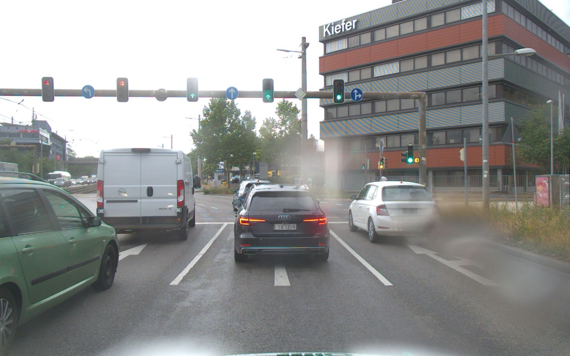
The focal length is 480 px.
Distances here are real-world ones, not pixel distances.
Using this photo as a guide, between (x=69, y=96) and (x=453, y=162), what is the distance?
38.4 meters

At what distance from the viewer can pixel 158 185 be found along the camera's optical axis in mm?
11200

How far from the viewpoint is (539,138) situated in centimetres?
4220

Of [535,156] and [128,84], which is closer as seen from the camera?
[128,84]

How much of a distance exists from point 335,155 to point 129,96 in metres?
40.0

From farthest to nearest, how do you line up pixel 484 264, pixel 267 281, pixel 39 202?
1. pixel 484 264
2. pixel 267 281
3. pixel 39 202

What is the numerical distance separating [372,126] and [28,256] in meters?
53.3

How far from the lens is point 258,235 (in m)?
8.01

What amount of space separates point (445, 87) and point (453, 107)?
228cm

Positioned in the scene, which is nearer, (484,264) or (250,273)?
(250,273)

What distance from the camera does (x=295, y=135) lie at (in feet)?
147

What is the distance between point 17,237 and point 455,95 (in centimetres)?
5575

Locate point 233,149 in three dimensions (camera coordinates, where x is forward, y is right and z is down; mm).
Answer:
(51223, -5979, -2590)

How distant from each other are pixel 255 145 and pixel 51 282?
158ft

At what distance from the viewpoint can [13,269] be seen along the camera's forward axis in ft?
13.3

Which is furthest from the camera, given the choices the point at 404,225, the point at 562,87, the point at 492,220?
the point at 562,87

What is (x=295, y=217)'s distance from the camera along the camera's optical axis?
8.09 metres

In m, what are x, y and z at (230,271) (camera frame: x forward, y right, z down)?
(7.96, -0.98, 1.53)

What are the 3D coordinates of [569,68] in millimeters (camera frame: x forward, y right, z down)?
(62183, 36307, -13141)

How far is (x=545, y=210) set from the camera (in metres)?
11.4

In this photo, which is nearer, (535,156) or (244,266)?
(244,266)

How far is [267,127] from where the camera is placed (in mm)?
46769

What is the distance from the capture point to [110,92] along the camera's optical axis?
21760 millimetres
